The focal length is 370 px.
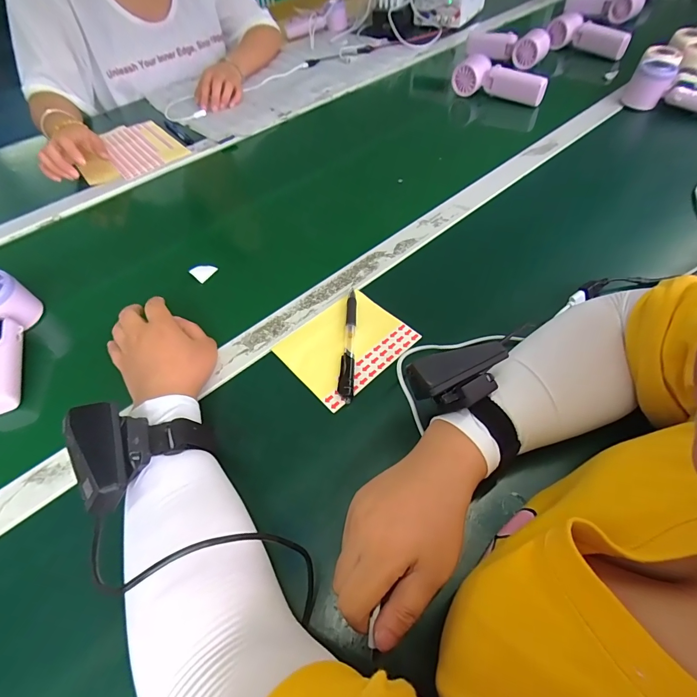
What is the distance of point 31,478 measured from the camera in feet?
1.055

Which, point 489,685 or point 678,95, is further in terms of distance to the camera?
point 678,95

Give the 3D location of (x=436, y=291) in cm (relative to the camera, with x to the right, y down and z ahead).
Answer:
(16.0, -10.4, 67.1)

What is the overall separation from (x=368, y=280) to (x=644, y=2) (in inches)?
38.76

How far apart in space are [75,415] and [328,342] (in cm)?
21.7

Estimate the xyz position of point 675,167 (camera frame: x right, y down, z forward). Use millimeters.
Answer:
(484, -268, 548)

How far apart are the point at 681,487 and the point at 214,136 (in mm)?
799

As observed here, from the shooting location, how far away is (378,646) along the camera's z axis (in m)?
0.221

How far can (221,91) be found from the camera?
747 mm

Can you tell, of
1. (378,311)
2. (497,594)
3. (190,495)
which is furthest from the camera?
(378,311)

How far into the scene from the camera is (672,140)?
0.561 metres

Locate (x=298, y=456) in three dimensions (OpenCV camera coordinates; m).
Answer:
(-0.044, 0.094, 0.324)

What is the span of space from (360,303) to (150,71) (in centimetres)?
83.2

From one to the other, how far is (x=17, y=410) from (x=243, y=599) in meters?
0.326

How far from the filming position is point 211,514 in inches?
9.77

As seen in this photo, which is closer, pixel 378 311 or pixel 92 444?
pixel 92 444

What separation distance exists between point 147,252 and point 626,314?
1.206m

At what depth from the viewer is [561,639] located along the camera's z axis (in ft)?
0.520

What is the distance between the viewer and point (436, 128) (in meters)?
0.745

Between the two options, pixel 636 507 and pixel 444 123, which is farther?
pixel 444 123

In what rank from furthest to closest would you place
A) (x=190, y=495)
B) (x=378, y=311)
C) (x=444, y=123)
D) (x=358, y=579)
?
1. (x=444, y=123)
2. (x=378, y=311)
3. (x=190, y=495)
4. (x=358, y=579)

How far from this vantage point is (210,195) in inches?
39.87

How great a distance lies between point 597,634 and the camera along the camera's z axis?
0.505 feet
